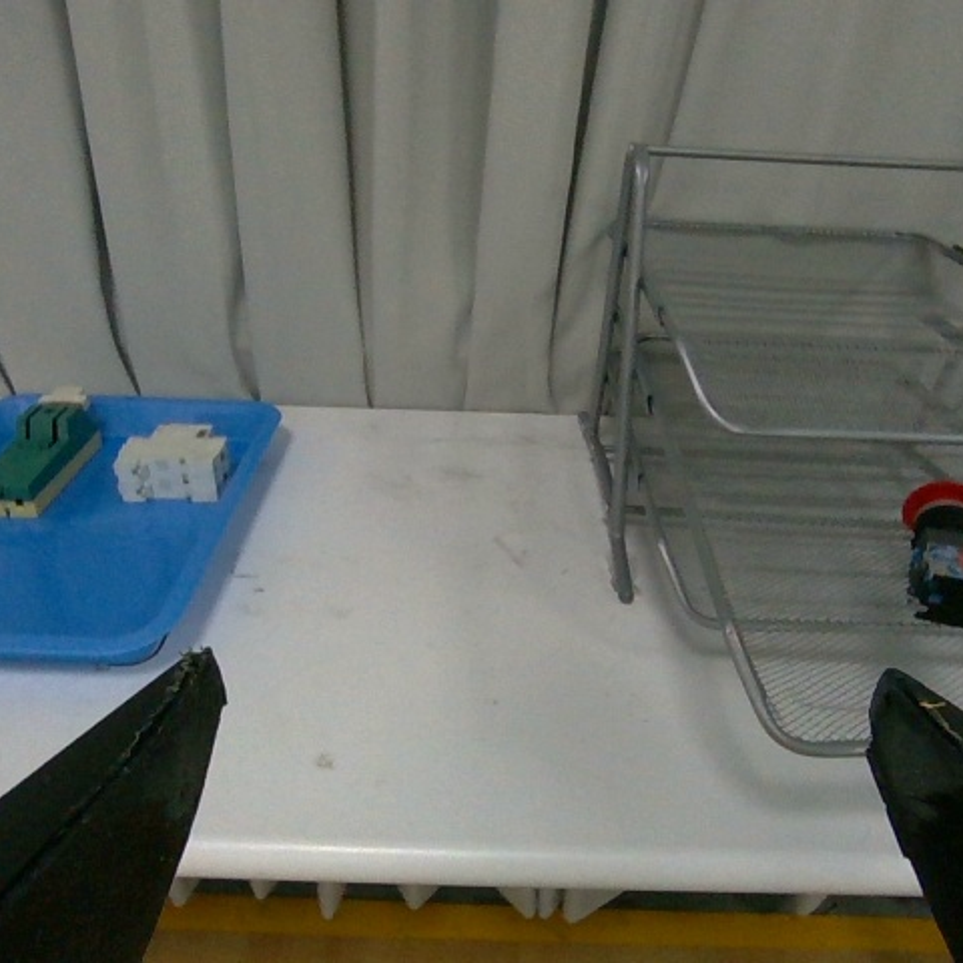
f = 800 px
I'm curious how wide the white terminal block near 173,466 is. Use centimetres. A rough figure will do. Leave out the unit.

9

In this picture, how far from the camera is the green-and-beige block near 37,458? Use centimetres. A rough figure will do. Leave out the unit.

64

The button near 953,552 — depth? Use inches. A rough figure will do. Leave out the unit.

15

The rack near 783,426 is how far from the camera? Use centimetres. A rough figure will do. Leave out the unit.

41

